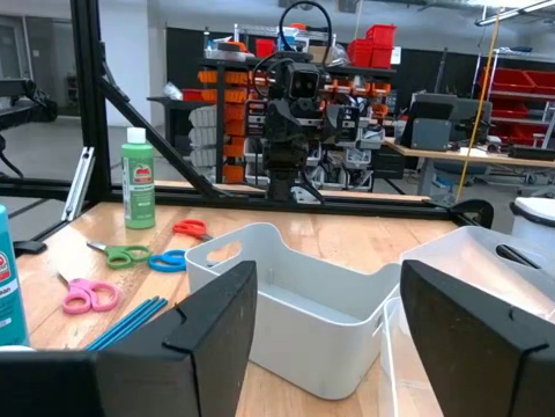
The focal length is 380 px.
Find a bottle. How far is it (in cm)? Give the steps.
Position in the image: (137, 151)
Opposite edges: (136, 127), (139, 228)
Apparent size = √((139 − 136)² + (228 − 127)²) = 101 px
Actual size ≈ 16.2 cm
Distance = focal length × actual size ÷ apparent size = 380 × 16.2 ÷ 101 = 61.0 cm
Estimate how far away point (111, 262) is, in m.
0.500
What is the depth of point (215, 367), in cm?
6.9
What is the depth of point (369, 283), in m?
0.406
